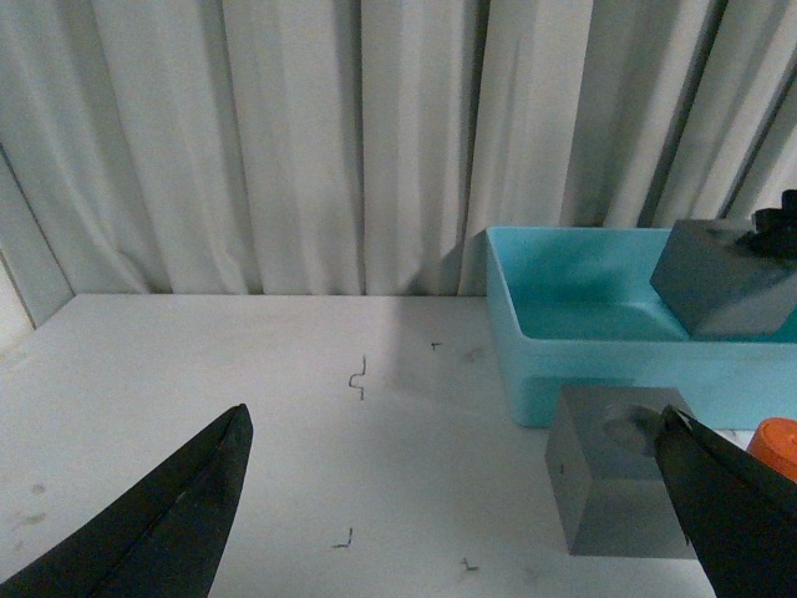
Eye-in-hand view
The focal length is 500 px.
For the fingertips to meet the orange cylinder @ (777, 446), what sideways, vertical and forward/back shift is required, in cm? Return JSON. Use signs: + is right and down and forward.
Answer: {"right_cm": 24.3, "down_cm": 17.5, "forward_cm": 15.9}
